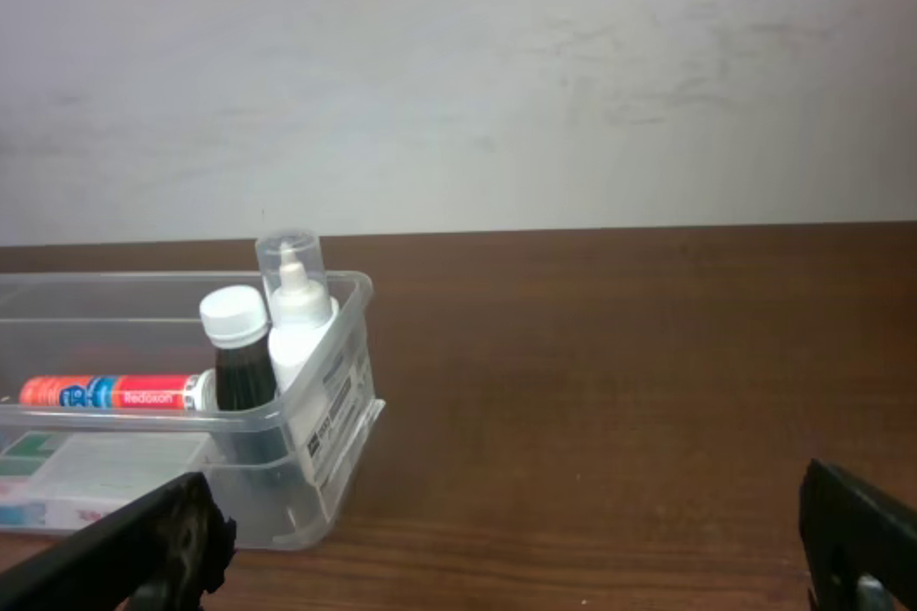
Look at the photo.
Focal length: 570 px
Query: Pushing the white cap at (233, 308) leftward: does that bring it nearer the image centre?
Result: no
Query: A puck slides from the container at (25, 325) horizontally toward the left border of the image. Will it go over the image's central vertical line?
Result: no
